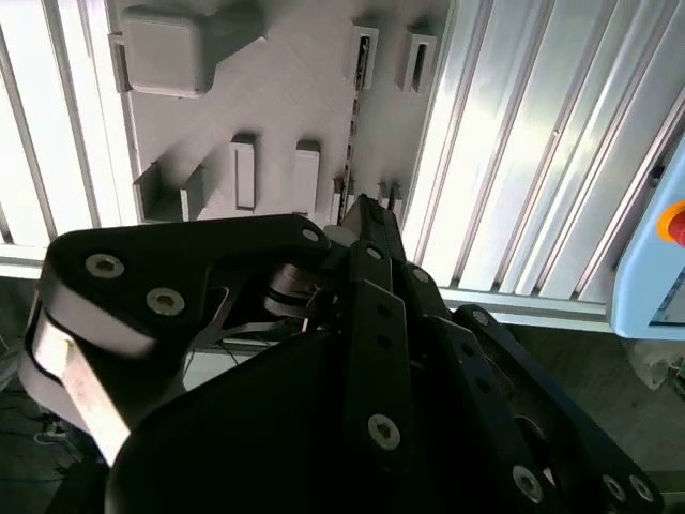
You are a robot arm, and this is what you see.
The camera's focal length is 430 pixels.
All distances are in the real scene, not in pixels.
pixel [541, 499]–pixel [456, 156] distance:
28.6 centimeters
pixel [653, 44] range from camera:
28.0 centimeters
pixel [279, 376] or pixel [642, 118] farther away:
pixel [642, 118]
